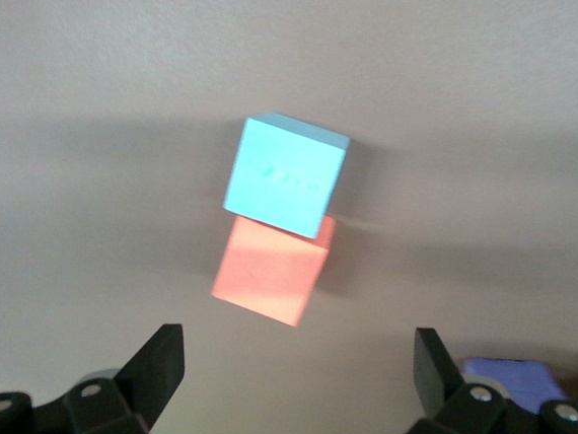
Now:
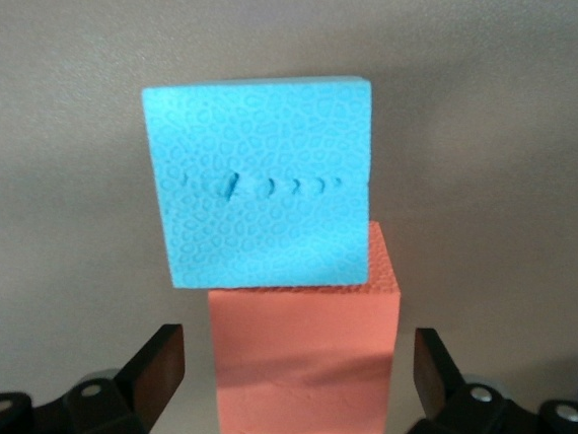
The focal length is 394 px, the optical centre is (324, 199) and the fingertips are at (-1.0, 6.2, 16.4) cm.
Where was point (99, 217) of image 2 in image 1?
[183, 160]
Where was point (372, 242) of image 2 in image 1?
[323, 223]
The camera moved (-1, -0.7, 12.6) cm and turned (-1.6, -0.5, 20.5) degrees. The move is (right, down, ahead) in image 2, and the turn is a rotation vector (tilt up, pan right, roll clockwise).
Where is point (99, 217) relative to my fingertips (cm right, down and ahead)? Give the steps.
Same point in image 1: (183, 160)
Lens distortion: small
Corrected for the turn = (183, 160) rotated by (1.6, 0.5, -20.5) degrees = (180, 200)
Shift in x = 180 - 99 = 81 px
Pixels from centre = 180 - 324 = -144 px
Depth = (focal length × move right - pixels from centre × move ahead) / shift = (394 × (-1) - (-144) × 12.6) / 81 = (-394 - (-1814.4)) / 81 = 1420.4 / 81 = 17.5 cm
Right of the camera = (x - centre x) × depth / focal length = (99 - 324) × 17.5 / 394 = -10.0 cm
Down from the camera = (y - centre y) × depth / focal length = (217 - 199) × 17.5 / 394 = 0.8 cm
Offset = (right, down, depth) - fingertips = (-10.0, 0.8, 17.5) - (-1.0, 6.2, 16.4) = (-9.0, -5.4, 1.1) cm
Would closing now pinch that exact spot? no
